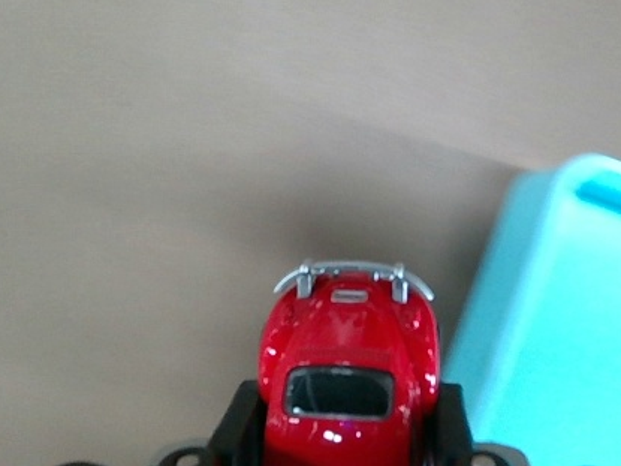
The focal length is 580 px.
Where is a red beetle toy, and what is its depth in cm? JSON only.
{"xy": [346, 406], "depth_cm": 12.5}
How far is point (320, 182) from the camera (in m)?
0.302
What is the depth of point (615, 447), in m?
0.324
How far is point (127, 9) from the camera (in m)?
0.289
